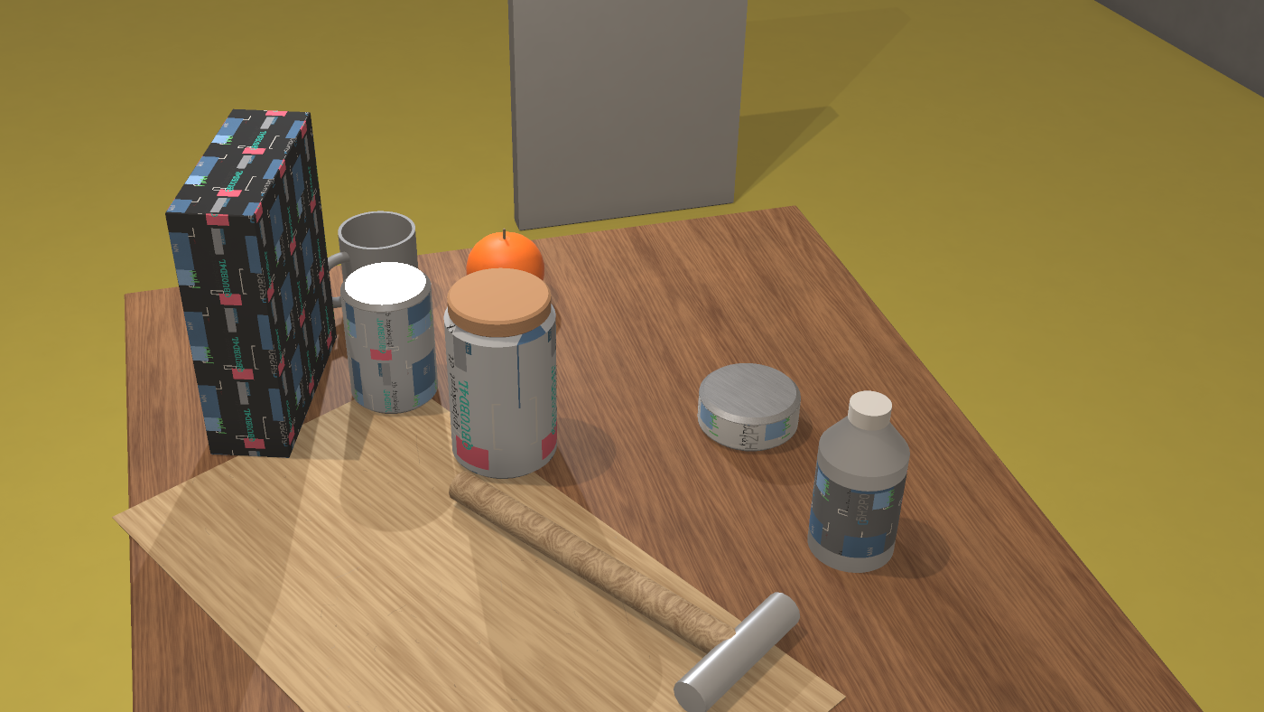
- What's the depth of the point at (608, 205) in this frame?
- 279.0 centimeters.
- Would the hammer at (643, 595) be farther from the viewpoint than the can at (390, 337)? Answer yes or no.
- No.
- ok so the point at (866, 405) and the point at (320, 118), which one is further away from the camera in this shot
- The point at (320, 118).
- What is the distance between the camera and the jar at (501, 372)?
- 107.6 centimeters.
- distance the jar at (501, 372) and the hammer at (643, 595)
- 20.1 centimeters.
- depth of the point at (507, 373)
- 107.7 centimeters.
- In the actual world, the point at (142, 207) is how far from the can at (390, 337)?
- 184.4 centimeters.
